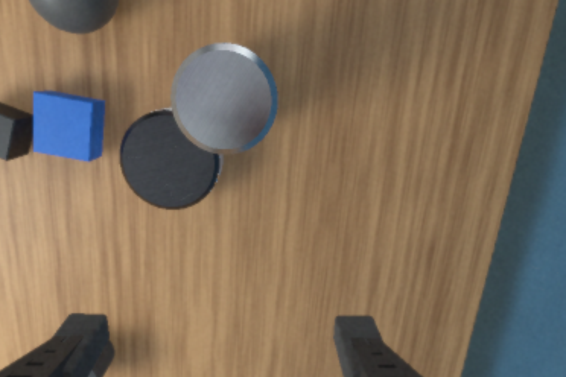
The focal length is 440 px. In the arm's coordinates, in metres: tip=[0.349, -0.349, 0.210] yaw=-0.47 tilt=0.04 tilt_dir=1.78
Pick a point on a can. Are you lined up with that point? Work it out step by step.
Can: pixel (224, 98)
Going straight down, the gripper lands at: (258, 148)
Error right in the image ≈ -0.017 m
Error up in the image ≈ 0.049 m
Image right, in the arm's axes = (cos(yaw), sin(yaw)) = (cos(-0.47), sin(-0.47)) = (0.892, -0.453)
Image up, in the arm's axes = (-sin(yaw), cos(yaw)) = (0.453, 0.892)
Move = error right × image right + error up × image up = -0.017 × (0.892, -0.453) + 0.049 × (0.453, 0.892) = (0.007, 0.051) m
Target = tip + move = (0.349, -0.349) + (0.007, 0.051) = (0.356, -0.298) m
Length of the move = √(0.007² + 0.051²) = 0.051 m
Lined up (within 0.02 m)? 0.051 ≥ 0.02, so no
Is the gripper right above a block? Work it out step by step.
Block: pixel (67, 125)
Going straight down, the gripper lands at: (258, 148)
Error right in the image ≈ -0.157 m
Error up in the image ≈ 0.022 m
Image right, in the arm's axes = (cos(yaw), sin(yaw)) = (cos(-0.47), sin(-0.47)) = (0.892, -0.453)
Image up, in the arm's axes = (-sin(yaw), cos(yaw)) = (0.453, 0.892)
Move = error right × image right + error up × image up = -0.157 × (0.892, -0.453) + 0.022 × (0.453, 0.892) = (-0.130, 0.091) m
Target = tip + move = (0.349, -0.349) + (-0.130, 0.091) = (0.219, -0.258) m
Length of the move = √((-0.130)² + 0.091²) = 0.159 m
Lined up (within 0.02 m)? 0.159 ≥ 0.02, so no
